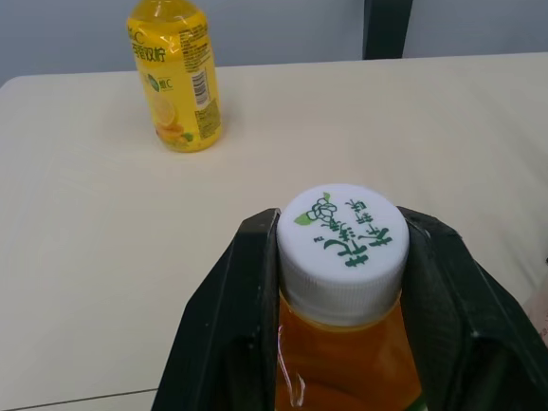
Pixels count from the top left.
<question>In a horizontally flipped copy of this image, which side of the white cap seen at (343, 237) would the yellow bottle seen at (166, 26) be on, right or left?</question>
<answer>right</answer>
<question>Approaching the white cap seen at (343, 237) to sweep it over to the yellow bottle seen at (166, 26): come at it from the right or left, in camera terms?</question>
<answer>right</answer>
